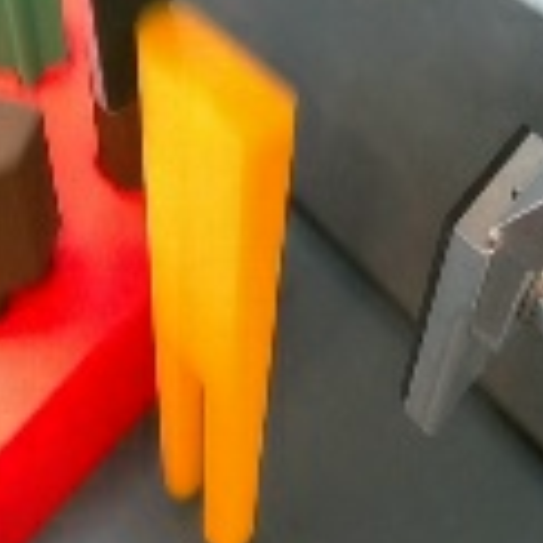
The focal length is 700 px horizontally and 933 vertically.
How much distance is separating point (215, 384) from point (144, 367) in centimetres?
7.9

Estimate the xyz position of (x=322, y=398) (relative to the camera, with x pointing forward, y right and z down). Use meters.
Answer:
(0.290, 0.021, 0.040)

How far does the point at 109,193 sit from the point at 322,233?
0.352 ft

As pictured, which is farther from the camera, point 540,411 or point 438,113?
point 438,113

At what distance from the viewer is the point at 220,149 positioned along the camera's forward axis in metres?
0.145

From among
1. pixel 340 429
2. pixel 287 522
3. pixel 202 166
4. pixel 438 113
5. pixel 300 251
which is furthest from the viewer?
pixel 300 251

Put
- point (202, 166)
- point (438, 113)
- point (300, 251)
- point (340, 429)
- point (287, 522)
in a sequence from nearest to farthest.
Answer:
point (202, 166)
point (287, 522)
point (340, 429)
point (438, 113)
point (300, 251)

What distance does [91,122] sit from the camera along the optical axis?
29.0 centimetres

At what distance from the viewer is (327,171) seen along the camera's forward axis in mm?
327

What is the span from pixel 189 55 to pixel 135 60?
0.019 m

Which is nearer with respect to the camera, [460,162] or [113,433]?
[113,433]

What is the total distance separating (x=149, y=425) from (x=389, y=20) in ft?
0.553

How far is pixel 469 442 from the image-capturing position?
0.285 metres

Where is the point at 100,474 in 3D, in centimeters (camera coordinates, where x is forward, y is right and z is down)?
(26.4, -6.7, 5.9)

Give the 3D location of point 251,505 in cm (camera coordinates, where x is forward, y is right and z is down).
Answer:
(23.0, -0.7, 5.9)

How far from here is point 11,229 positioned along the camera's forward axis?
21.5cm

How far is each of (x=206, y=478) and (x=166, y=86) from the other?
11.1 cm

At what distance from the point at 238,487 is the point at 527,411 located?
0.129 metres

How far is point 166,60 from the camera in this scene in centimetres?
15.0

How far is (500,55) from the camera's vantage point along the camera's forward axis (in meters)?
0.291

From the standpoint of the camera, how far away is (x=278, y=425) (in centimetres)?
28.2

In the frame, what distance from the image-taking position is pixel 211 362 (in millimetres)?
188

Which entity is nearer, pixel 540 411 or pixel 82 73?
pixel 540 411
